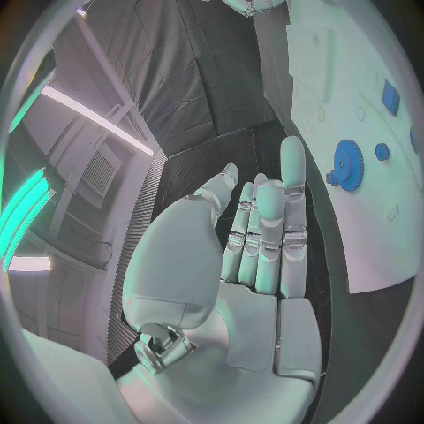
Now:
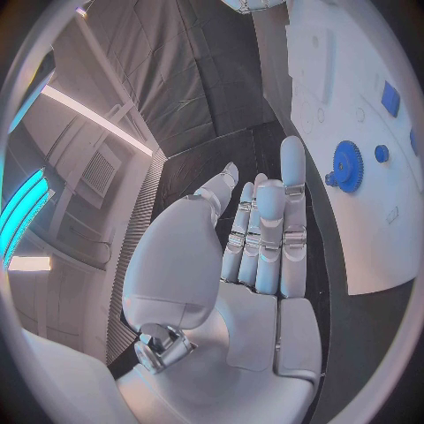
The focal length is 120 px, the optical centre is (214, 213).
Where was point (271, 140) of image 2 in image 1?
[271, 140]
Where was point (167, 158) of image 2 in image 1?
[167, 158]
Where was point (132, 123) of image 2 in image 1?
[132, 123]
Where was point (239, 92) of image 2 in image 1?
[240, 91]
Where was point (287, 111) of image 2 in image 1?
[288, 110]
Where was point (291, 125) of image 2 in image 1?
[292, 125]
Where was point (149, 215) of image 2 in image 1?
[149, 215]
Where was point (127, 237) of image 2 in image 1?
[128, 237]
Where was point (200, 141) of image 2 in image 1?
[201, 141]
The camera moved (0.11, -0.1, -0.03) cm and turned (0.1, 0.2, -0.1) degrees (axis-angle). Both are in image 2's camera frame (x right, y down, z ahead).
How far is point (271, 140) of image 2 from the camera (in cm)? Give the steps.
In image 1: (271, 140)
Lens distortion: too large to triangulate
Estimated depth: about 90.5 cm
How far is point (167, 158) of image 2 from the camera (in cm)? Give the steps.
In image 1: (167, 158)
Lens distortion: too large to triangulate
Estimated depth: about 154.6 cm
